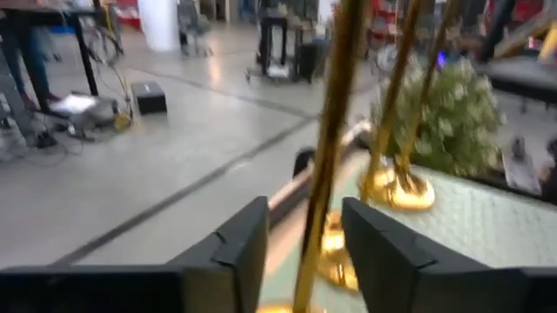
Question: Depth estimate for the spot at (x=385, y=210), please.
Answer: 0.23 m

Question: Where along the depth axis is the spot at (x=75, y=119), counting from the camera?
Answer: 2.42 m

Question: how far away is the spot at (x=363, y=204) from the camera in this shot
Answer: 0.10 m

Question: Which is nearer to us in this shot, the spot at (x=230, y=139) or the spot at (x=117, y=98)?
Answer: the spot at (x=230, y=139)

